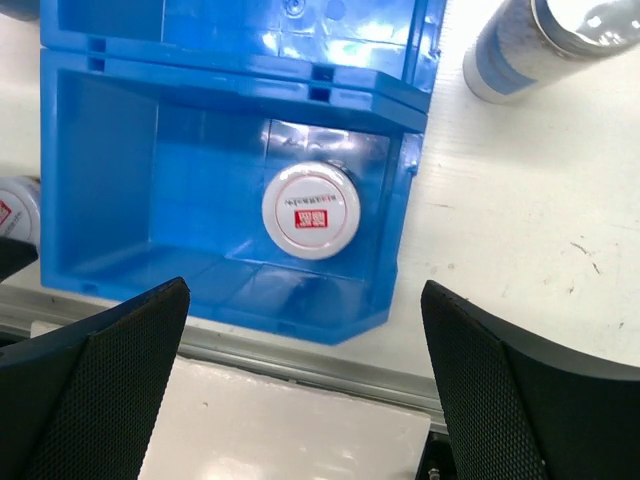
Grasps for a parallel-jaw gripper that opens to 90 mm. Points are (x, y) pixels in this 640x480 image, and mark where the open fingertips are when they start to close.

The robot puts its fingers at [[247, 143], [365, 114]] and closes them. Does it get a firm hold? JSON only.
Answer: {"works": false, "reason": "misses"}

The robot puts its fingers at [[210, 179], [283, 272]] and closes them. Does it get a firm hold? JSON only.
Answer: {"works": false, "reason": "misses"}

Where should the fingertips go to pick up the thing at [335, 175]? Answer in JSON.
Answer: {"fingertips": [[280, 157], [352, 254]]}

